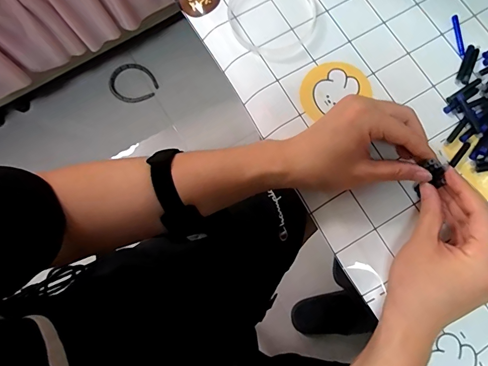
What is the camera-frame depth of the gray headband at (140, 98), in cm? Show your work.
Edges: (108, 85), (159, 85)
Physical span across the line of sight ≈ 16.4 cm
Span in pixels = 159 - 108 = 51 px
Focal length ≈ 370 px
Distance from the camera = focal length * physical span / span in pixels = 370 * 16.4 / 51 = 119.0 cm
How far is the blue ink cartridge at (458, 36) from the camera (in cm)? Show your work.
Edges: (454, 14), (462, 57)
Physical span across the line of sight ≈ 5.1 cm
Span in pixels = sqrt((462 - 454)^2 + (57 - 14)^2) = 44 px
Distance from the camera = focal length * physical span / span in pixels = 370 * 5.1 / 44 = 42.9 cm
